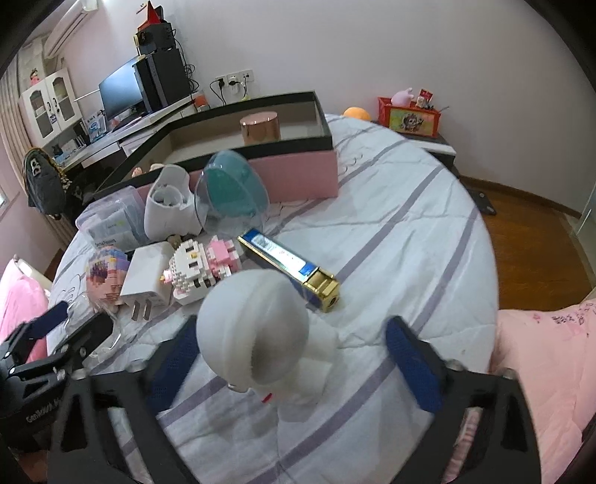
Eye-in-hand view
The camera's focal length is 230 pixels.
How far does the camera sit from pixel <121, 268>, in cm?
It's roughly 15.2 centimetres from the lens.

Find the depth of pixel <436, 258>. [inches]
The camera is 5.6 inches from pixel <436, 258>.

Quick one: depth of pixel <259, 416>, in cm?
Maybe 9.6 centimetres.

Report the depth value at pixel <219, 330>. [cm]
Approximately 6.8 centimetres.

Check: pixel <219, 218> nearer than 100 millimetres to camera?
no

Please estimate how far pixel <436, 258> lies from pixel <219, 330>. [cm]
Estimated: 14.6 centimetres.

